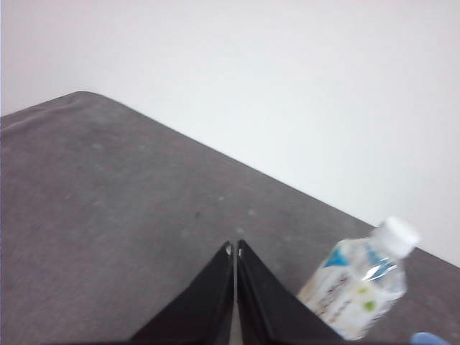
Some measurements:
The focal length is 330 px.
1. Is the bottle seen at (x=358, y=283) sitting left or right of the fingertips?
right
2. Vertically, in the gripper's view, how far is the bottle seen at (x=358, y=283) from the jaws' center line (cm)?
10.3cm down
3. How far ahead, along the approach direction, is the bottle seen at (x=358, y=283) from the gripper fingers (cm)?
about 10.9cm
